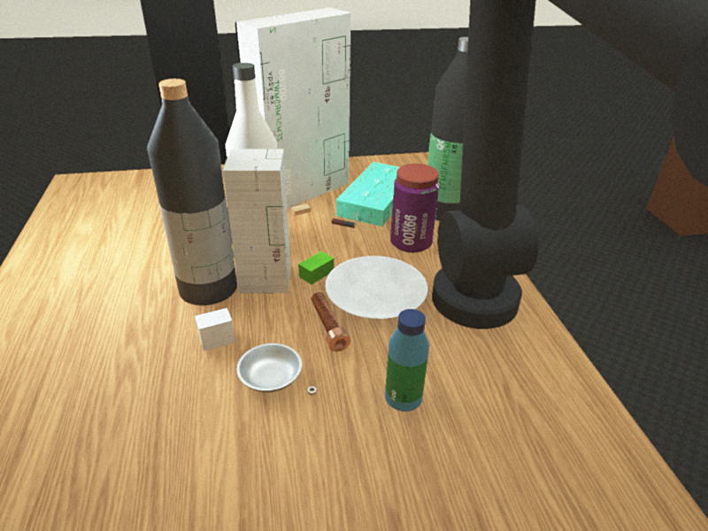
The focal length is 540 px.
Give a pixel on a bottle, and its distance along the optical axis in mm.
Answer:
(407, 362), 594 mm

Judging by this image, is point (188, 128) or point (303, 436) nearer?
point (303, 436)

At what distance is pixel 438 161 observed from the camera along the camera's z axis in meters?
0.944

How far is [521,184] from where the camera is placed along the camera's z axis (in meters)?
2.485

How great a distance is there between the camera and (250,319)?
30.32 inches

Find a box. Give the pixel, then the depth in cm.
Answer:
(369,196), 100.6 cm

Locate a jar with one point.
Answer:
[414, 207]

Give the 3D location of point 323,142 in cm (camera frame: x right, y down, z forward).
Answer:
(-5.8, -23.3, 102.0)

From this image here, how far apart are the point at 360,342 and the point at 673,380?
3.926 feet

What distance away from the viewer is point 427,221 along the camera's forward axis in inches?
34.62

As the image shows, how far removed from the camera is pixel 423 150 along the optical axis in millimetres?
2786

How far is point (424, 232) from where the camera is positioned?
89.0 centimetres

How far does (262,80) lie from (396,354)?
20.43 inches

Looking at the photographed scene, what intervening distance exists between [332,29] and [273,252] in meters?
0.417

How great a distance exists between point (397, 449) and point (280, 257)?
32.3 centimetres

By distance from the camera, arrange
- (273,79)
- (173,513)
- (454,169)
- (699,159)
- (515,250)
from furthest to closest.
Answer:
(454,169)
(273,79)
(515,250)
(173,513)
(699,159)

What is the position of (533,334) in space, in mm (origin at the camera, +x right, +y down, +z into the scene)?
(250, 97, 755)

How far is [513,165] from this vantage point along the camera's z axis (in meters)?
0.677

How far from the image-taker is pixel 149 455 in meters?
0.587

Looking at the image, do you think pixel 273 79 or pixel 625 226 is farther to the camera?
pixel 625 226
